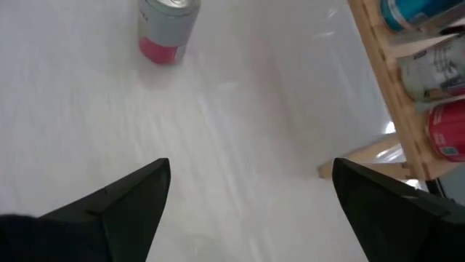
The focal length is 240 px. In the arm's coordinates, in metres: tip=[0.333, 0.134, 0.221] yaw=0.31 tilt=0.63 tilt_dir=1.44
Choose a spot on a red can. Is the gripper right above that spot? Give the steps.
Red can: pixel (446, 122)
Where the gripper would land: (190, 176)
Offset right in the picture ≈ 0.233 m
Offset up in the picture ≈ 0.052 m
Picture right, in the arm's axes = (cos(yaw), sin(yaw)) = (cos(0.31), sin(0.31)) = (0.952, 0.305)
Picture up, in the arm's axes = (-sin(yaw), cos(yaw)) = (-0.305, 0.952)
Move = offset right × picture right + offset up × picture up = 0.233 × (0.952, 0.305) + 0.052 × (-0.305, 0.952) = (0.206, 0.121) m
New position = tip + move = (0.333, 0.134) + (0.206, 0.121) = (0.539, 0.255) m
Distance to move = √(0.206² + 0.121²) = 0.239 m
Lined up (within 0.02 m)? 0.239 ≥ 0.02, so no
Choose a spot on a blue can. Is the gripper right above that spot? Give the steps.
Blue can: pixel (405, 14)
Where the gripper would land: (190, 176)
Offset right in the picture ≈ 0.196 m
Offset up in the picture ≈ 0.166 m
Picture right, in the arm's axes = (cos(yaw), sin(yaw)) = (cos(0.31), sin(0.31)) = (0.952, 0.305)
Picture up, in the arm's axes = (-sin(yaw), cos(yaw)) = (-0.305, 0.952)
Move = offset right × picture right + offset up × picture up = 0.196 × (0.952, 0.305) + 0.166 × (-0.305, 0.952) = (0.136, 0.218) m
New position = tip + move = (0.333, 0.134) + (0.136, 0.218) = (0.469, 0.352) m
Distance to move = √(0.136² + 0.218²) = 0.257 m
Lined up (within 0.02 m)? 0.257 ≥ 0.02, so no
